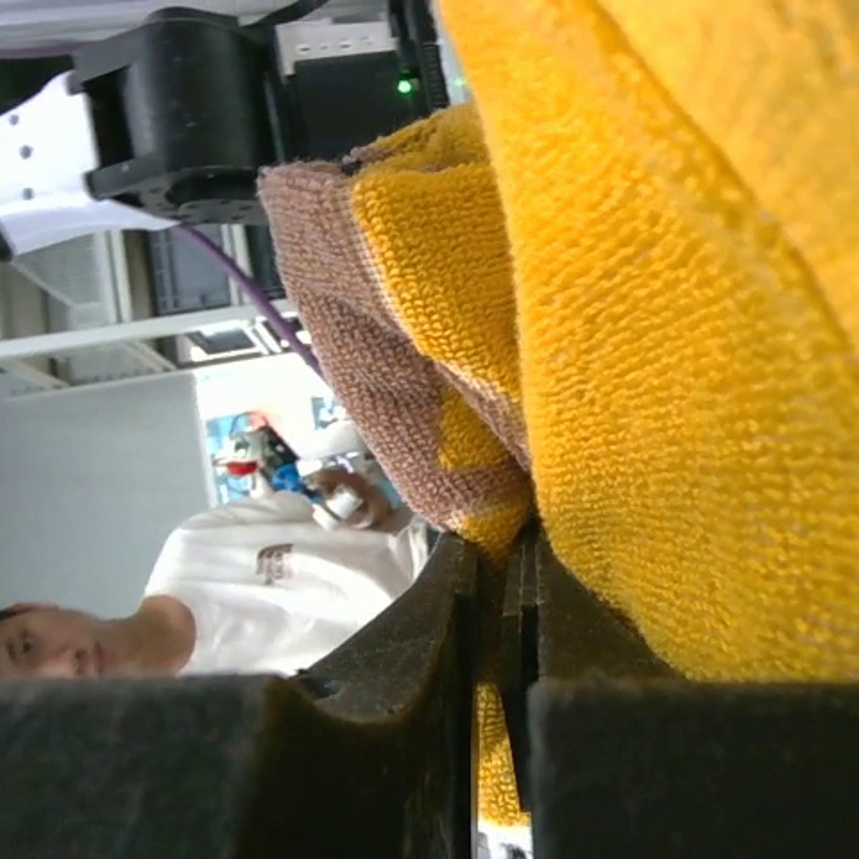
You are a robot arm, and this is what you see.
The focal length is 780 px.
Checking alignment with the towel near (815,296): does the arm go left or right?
I'd say right.

